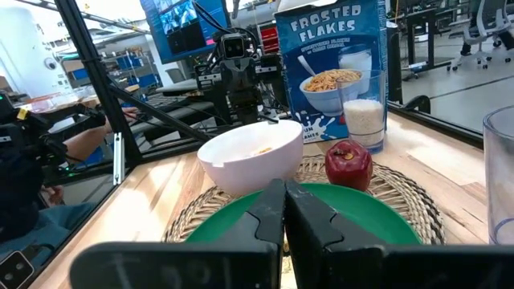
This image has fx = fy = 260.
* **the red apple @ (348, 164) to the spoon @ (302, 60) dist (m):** 0.30
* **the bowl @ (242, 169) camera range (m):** 0.37
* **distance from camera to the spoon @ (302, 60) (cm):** 55
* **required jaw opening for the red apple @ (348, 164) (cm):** 6
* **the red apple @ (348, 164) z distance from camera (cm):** 33
